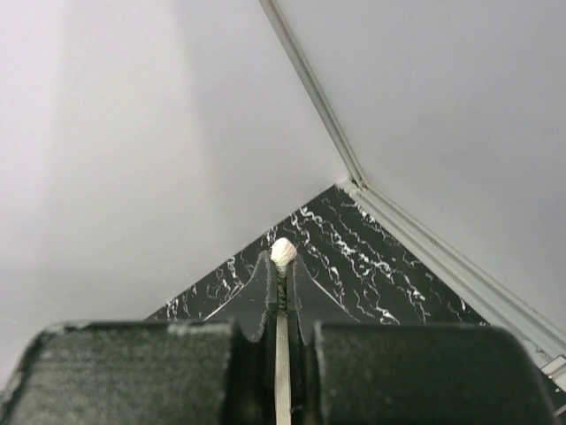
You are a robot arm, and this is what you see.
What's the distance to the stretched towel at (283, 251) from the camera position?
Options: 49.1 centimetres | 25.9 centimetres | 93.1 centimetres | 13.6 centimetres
13.6 centimetres
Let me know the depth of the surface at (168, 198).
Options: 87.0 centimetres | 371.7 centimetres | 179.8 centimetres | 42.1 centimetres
87.0 centimetres
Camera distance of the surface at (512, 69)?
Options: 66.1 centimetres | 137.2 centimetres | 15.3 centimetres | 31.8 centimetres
31.8 centimetres
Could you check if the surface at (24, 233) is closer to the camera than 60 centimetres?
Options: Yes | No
No
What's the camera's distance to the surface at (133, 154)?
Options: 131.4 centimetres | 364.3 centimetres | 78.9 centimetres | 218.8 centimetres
78.9 centimetres
